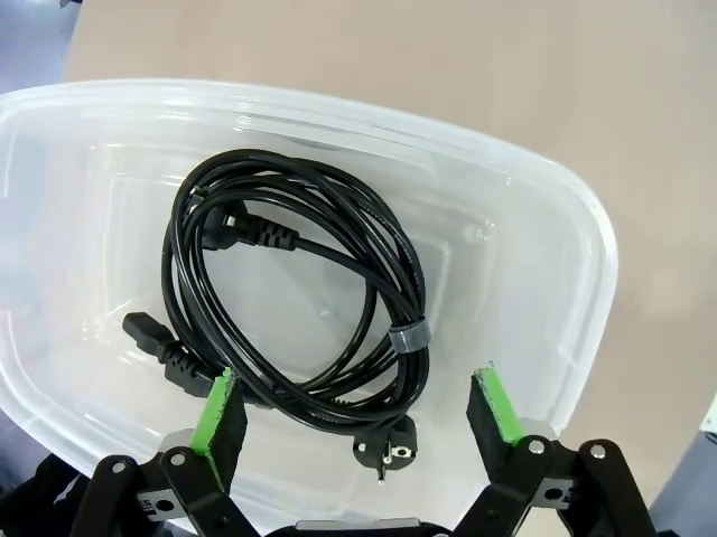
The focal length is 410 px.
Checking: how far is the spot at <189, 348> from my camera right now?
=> 24.5 centimeters
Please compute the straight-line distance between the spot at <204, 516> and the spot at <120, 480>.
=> 2.7 centimeters
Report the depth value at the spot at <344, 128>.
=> 12.6 centimeters
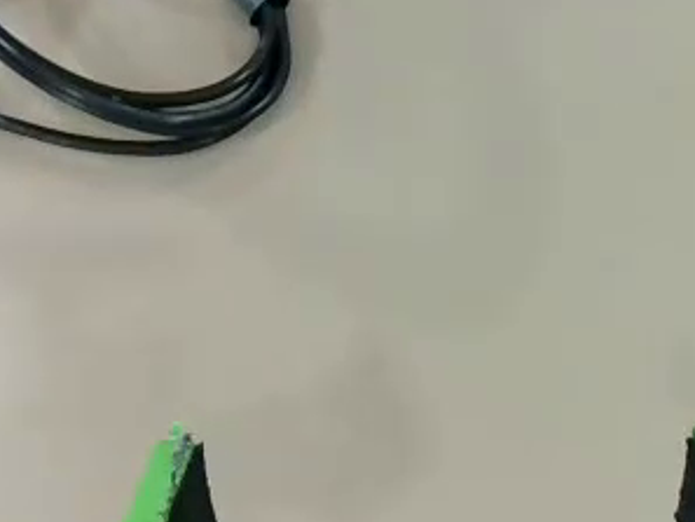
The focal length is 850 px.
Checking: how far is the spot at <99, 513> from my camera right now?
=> 32.0 centimeters
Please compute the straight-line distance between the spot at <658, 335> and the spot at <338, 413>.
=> 12.3 centimeters
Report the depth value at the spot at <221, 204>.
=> 32.6 centimeters
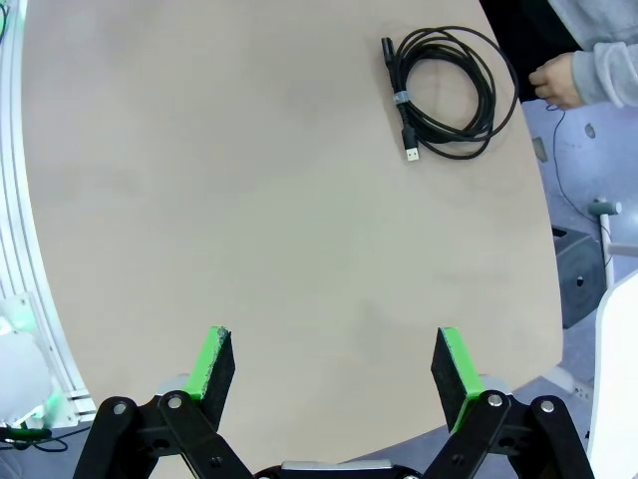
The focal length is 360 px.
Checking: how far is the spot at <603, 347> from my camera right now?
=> 43.9 centimeters
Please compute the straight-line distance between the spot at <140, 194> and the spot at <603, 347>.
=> 67.7 centimeters
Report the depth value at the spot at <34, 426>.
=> 43.1 centimeters
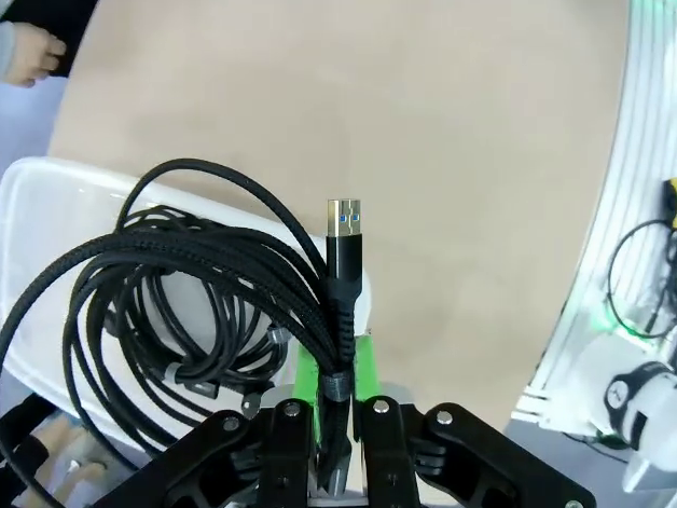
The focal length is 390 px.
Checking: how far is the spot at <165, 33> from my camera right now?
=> 33.2 centimeters
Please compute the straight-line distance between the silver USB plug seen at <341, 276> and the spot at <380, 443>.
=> 5.5 centimeters
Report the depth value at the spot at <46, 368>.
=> 29.5 centimeters
